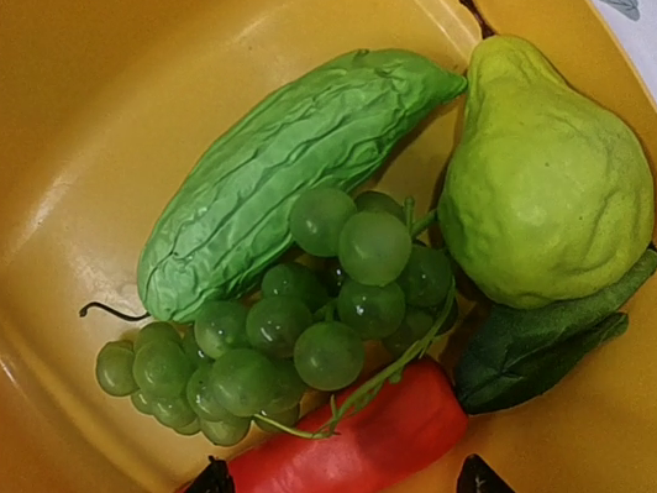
How much is the distance from point <138, 104> to point <513, 187> in inches?
=> 5.5
Please verify whether the lens is less than 2 inches from point <539, 423>. Write 1 for yes and 0 for no.
=> 0
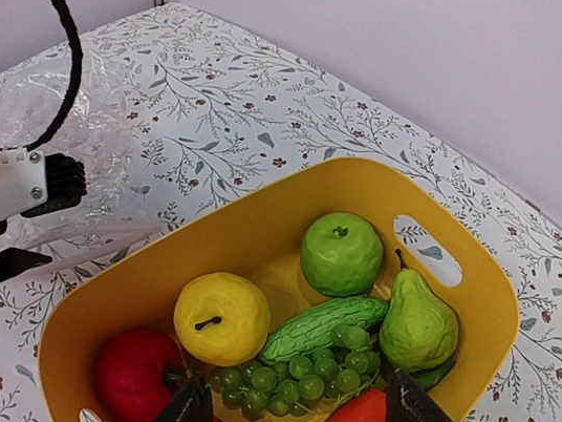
How much is the distance from point <196, 240> to point <284, 404> in inches?
=> 5.4
Please verify whether the lens is less than 18 inches from point <196, 240>. Write 1 for yes and 0 for no.
=> 1
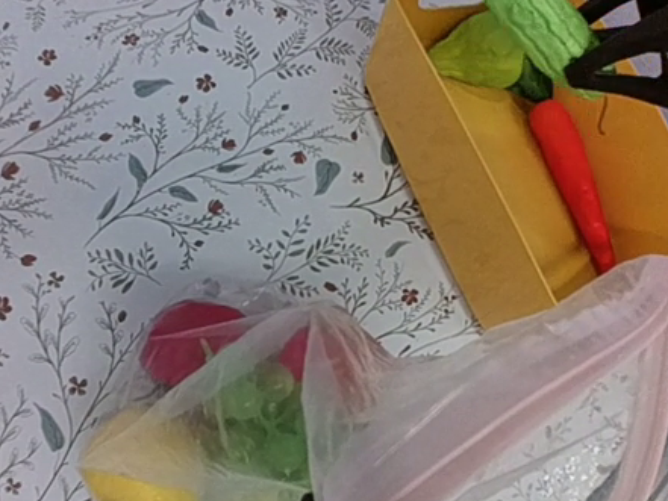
How much is the distance from point <391, 353> to point <247, 288> in inches?
=> 4.5
Please verify whether the lens is less than 5 inches from point <0, 463>. Write 1 for yes and 0 for no.
=> 0
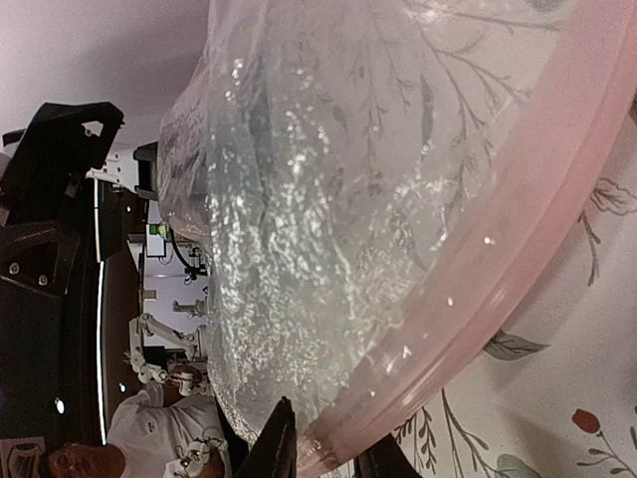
How much is the distance from point <85, 403> to point <68, 415> in inches?
=> 9.5
Please verify whether the lens is less than 200 inches from point <68, 415>. Write 1 for yes and 0 for no.
=> 1
